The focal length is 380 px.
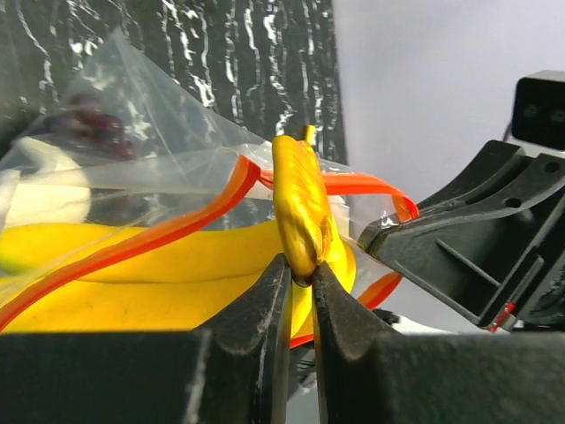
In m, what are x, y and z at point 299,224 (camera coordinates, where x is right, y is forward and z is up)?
(0.006, 0.129, -0.004)

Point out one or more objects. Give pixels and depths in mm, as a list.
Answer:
- ridged yellow plastic toy food (299, 199): 132 mm

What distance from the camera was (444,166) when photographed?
28.68 inches

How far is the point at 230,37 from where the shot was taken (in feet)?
1.601

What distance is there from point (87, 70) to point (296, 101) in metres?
0.350

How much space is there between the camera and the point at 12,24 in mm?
287

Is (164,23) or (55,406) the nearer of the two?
(55,406)

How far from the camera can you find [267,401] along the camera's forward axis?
7.1 cm

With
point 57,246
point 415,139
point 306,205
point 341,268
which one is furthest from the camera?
point 415,139

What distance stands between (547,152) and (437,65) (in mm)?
545

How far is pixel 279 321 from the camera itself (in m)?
0.092

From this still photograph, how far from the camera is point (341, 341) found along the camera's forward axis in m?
0.069

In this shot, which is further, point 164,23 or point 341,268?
point 164,23

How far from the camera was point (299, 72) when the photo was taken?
630mm

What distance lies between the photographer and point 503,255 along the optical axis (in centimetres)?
19.6

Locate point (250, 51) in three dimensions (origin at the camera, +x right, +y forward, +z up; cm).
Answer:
(-4.3, 52.1, 21.7)

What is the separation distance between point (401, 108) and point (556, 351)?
783mm

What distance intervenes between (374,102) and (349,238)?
662 millimetres
